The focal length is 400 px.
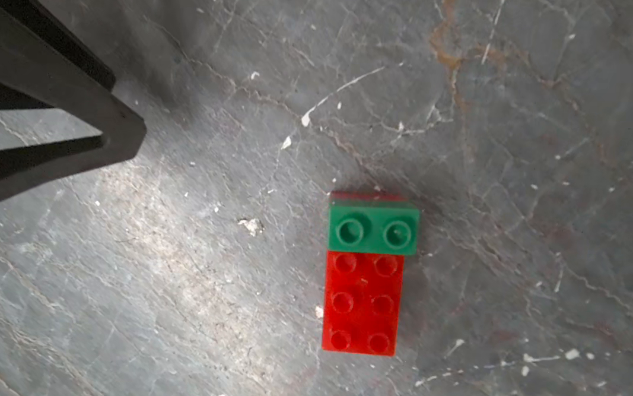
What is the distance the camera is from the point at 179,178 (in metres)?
0.186

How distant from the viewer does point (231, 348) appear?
0.640 ft

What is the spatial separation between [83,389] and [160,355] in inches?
2.12

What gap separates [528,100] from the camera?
0.176 m

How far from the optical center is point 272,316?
192 millimetres

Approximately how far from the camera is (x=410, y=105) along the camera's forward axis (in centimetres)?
17.8

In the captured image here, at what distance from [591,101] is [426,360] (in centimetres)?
12.1

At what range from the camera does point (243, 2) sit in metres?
0.176

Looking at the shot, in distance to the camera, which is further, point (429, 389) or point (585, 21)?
point (429, 389)

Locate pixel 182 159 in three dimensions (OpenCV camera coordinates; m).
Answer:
(-0.064, -0.016, 0.185)

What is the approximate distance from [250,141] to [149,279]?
84mm

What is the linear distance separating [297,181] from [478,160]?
0.077 m

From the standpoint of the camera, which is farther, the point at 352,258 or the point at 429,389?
the point at 429,389

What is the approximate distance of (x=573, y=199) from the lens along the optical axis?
0.179 meters

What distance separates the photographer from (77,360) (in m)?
0.201

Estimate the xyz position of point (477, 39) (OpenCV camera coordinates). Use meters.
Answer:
(0.062, -0.057, 0.174)

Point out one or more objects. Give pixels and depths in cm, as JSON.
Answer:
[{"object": "red brick", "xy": [362, 304], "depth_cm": 16.5}, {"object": "dark-green brick", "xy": [375, 228], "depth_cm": 14.6}]
